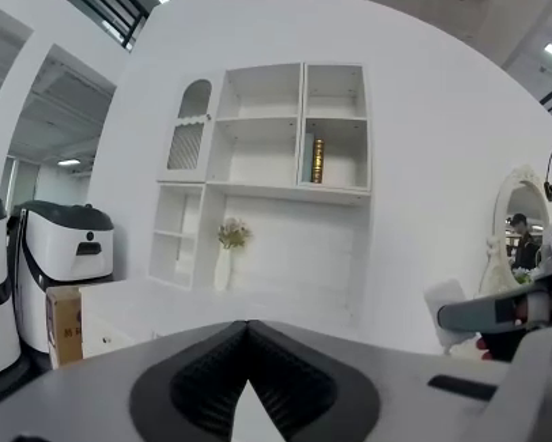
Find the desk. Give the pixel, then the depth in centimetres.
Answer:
(150, 302), 63.1 cm
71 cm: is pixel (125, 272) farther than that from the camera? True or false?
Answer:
true
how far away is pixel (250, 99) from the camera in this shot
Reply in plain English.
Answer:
Approximately 112.7 cm.
